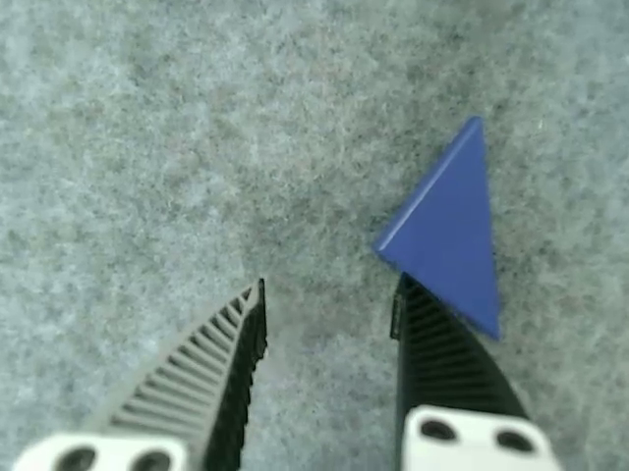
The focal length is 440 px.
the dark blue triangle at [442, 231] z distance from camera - 0.13m.
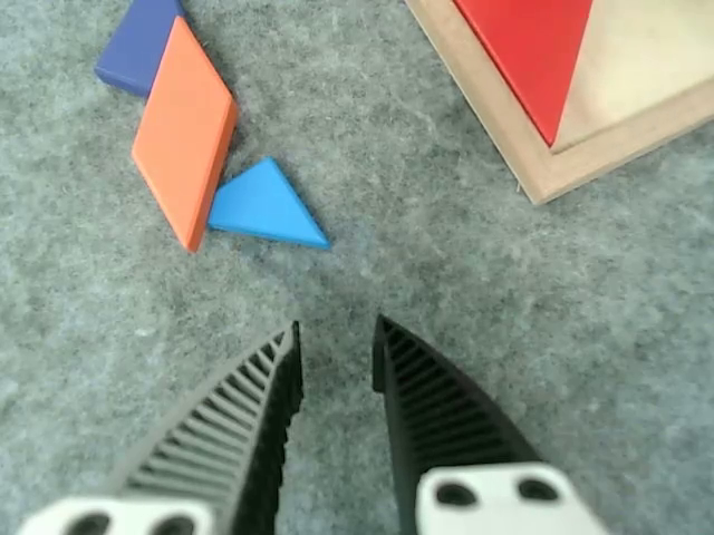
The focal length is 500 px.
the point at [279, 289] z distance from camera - 0.15m.
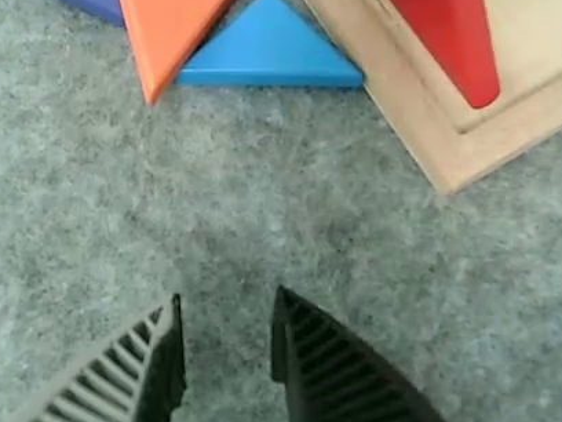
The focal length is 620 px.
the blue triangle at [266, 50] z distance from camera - 0.16m.
